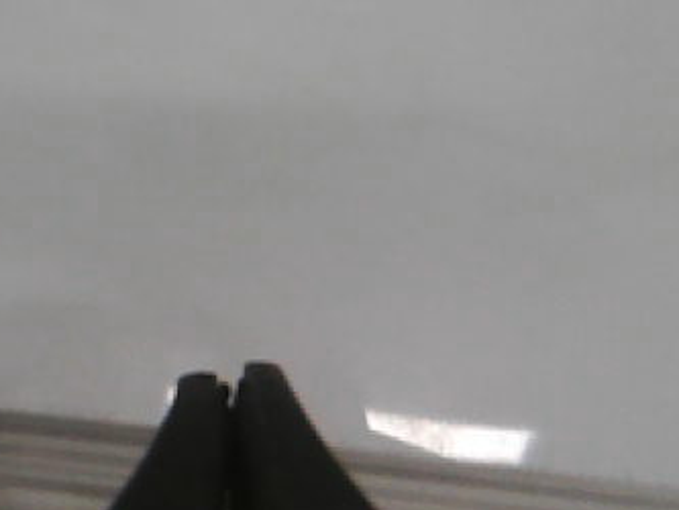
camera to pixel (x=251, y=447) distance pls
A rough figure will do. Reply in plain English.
95 mm, roughly.
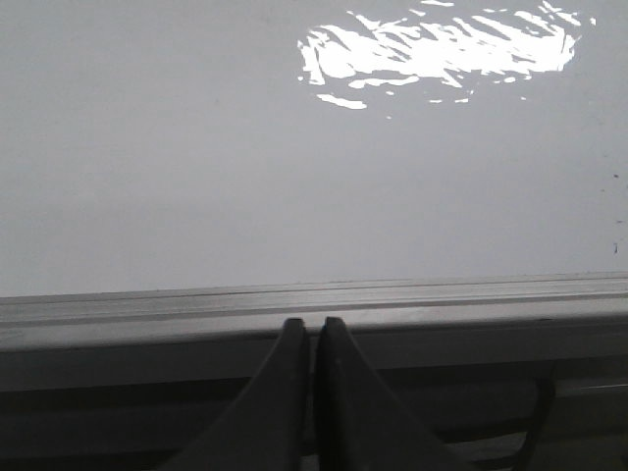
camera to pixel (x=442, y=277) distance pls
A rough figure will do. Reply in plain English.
194 mm, roughly.
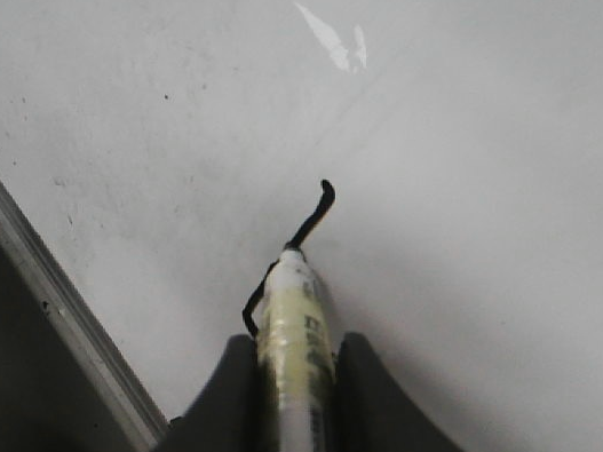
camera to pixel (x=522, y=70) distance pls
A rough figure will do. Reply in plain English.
145 mm, roughly.
